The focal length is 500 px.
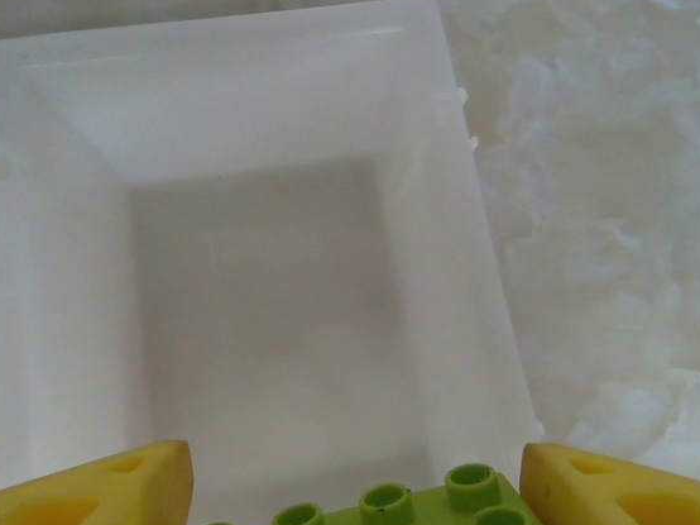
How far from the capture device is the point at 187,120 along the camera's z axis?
0.156 m

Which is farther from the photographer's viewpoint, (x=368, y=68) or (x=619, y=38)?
(x=619, y=38)

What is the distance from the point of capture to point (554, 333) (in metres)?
0.199

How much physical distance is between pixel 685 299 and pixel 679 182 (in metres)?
0.052

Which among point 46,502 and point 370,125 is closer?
point 46,502

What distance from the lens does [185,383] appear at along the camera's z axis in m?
0.183

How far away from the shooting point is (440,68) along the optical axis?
0.134 meters

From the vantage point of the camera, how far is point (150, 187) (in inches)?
7.66

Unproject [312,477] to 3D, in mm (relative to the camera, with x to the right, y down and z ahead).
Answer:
(-14, 79, 179)

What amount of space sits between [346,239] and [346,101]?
0.058 metres

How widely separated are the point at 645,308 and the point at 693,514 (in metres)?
0.157

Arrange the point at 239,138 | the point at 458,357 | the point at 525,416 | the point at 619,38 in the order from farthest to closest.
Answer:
the point at 619,38
the point at 239,138
the point at 458,357
the point at 525,416

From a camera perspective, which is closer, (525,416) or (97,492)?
(97,492)

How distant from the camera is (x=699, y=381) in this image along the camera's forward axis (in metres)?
0.198

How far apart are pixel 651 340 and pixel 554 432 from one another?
0.185 feet

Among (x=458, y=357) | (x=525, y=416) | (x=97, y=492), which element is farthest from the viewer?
(x=458, y=357)

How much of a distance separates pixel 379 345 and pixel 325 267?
3.7 centimetres

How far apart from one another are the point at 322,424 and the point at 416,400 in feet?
0.120

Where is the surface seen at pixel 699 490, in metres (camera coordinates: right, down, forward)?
(0.050, 0.033, 0.069)

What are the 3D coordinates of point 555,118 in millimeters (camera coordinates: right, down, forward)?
(91, -64, 221)

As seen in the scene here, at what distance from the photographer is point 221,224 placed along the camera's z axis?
7.78 inches

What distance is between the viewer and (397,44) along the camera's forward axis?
13.8cm

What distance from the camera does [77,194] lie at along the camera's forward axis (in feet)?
0.474
